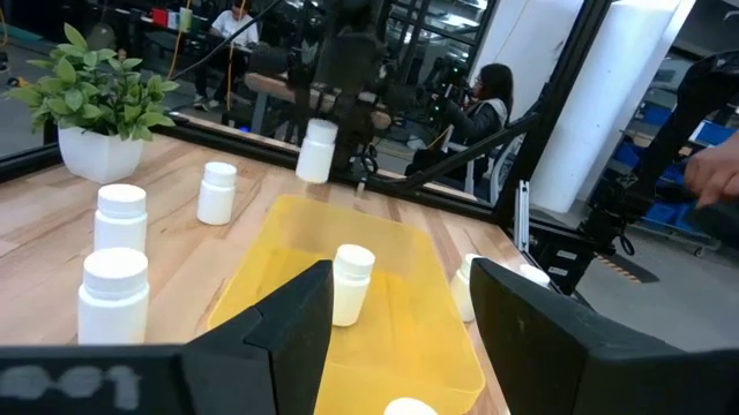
Input: Does pixel [89, 102] appear closer to the camera than pixel [311, 326] in this picture? Reply YES or NO.
Output: NO
Input: Camera-to-pixel [536, 223] range? No need to be exact. Tell me briefly.
Output: Its depth is about 32 inches.
Input: Distance, pixel [539, 332] to pixel [188, 323]? No need to be exact. Tell me briefly.
Output: 12 inches
Input: Would you say pixel [495, 353] sits under 5 inches away from the camera? Reply YES or NO.
Output: YES
Input: Tell me how far into the scene pixel [188, 323] sits, measured from the camera. No need to be exact. Tell me briefly.
Output: Around 12 inches.
Input: Roughly how far is pixel [89, 102] from pixel [495, 353] in the actual scene? No need to be exact. Tell me briefly.
Output: Straight line: 20 inches.
Input: How far from the camera would you say pixel [539, 332] is? No need to be exact. Tell me briefly.
Output: Roughly 3 inches from the viewpoint.
Input: In three-dimensional space, how far apart are pixel [564, 337] and pixel [536, 223]? No need to be exact. Tell me briefly.
Output: About 32 inches apart.
